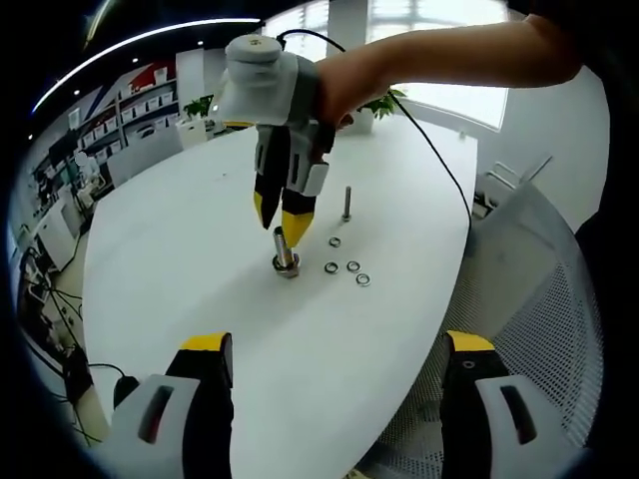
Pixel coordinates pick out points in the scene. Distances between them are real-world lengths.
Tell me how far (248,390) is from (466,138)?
188.7cm

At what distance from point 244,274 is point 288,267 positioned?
67 millimetres

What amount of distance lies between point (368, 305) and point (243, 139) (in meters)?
0.905

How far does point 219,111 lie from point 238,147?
28.76 inches

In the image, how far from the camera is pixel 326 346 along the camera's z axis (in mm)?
203

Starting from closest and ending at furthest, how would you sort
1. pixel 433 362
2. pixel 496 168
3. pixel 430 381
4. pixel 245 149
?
1. pixel 430 381
2. pixel 433 362
3. pixel 245 149
4. pixel 496 168

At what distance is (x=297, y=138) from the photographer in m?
0.163

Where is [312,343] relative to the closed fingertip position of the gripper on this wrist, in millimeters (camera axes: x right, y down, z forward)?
(-21, 46, 89)

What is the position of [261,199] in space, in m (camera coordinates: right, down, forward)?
(-0.077, -0.052, 0.228)

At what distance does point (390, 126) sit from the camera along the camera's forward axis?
1096mm

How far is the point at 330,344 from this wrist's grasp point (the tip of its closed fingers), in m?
0.101

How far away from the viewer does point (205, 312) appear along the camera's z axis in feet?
0.728

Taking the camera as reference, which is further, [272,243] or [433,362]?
[272,243]

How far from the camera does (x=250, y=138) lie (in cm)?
81.7

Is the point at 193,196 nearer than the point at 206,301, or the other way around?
the point at 206,301

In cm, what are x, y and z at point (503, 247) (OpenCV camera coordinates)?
(27.1, 0.5, 24.5)

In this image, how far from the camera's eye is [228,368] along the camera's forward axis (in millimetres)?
82

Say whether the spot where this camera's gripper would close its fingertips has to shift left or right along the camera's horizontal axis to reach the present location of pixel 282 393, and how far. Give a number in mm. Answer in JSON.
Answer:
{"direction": "left", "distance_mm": 48}

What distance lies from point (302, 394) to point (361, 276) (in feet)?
0.538

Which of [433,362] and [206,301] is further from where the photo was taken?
[206,301]

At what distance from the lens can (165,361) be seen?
0.537 ft

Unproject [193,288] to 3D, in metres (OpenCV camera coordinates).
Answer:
(-0.188, 0.061, 0.246)

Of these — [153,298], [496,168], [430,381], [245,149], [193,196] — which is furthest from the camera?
[496,168]

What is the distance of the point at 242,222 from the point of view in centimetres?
35.8

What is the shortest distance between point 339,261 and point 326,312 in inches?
3.21

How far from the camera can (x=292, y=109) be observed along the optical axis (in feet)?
0.431

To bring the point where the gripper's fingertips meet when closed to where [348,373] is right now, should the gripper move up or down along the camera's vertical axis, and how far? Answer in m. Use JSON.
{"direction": "down", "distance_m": 0.069}
